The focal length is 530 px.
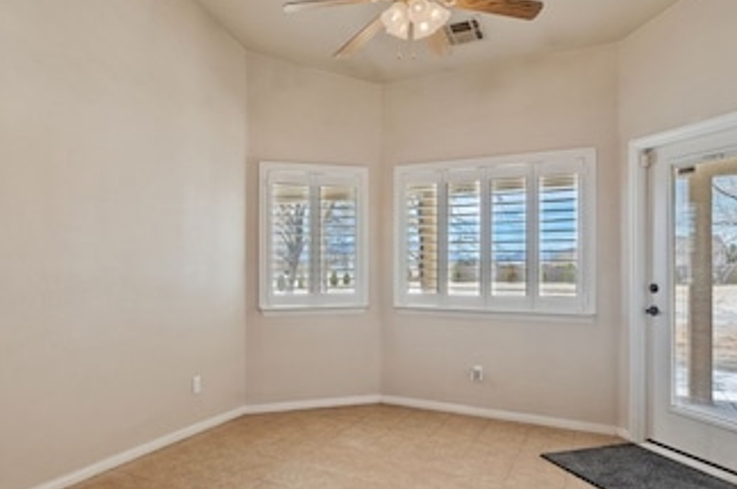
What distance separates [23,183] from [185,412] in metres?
1.96

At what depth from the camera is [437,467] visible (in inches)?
131

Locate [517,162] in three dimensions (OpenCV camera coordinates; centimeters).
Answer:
(121, -66, 453)

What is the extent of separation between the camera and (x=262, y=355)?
4.51 meters

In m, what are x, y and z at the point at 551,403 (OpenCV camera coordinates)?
(1.45, 1.29, 4.31)

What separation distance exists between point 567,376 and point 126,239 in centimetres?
343

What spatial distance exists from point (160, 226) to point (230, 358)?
4.33ft

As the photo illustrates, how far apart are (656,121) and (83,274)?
386 centimetres

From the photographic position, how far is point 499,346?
4.50 metres

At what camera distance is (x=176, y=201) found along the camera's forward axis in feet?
12.2

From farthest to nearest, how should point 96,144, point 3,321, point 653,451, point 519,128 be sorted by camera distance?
point 519,128 > point 653,451 > point 96,144 > point 3,321

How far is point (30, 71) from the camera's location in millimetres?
2695

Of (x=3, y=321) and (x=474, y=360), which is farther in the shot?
(x=474, y=360)

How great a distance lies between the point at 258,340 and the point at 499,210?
91.9 inches

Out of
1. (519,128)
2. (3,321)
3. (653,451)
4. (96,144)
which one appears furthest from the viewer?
(519,128)

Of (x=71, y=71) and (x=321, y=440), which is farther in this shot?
(x=321, y=440)

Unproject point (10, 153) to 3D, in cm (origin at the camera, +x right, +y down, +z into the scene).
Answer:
(-180, -45, 258)

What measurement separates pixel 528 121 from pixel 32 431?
13.5 feet

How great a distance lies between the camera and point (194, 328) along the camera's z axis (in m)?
3.86

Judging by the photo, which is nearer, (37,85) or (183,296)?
(37,85)

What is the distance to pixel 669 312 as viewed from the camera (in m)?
3.73

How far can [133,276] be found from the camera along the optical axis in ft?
10.9

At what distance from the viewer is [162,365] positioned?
11.7ft
